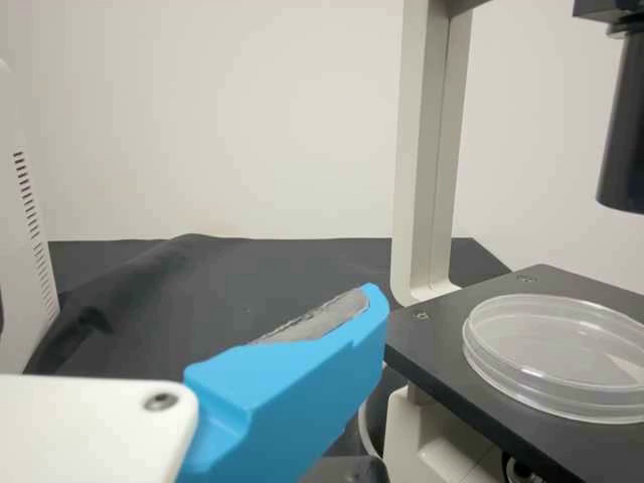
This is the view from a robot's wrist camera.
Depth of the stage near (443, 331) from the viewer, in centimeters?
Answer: Maybe 24.2 cm.
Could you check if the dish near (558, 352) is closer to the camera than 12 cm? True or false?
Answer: False.
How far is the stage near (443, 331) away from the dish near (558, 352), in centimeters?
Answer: approx 5.6 cm
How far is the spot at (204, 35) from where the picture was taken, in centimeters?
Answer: Close to 86.8 cm.
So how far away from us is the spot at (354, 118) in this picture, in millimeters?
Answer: The spot at (354, 118) sits about 902 mm away.
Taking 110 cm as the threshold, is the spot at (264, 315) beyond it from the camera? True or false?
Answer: False.
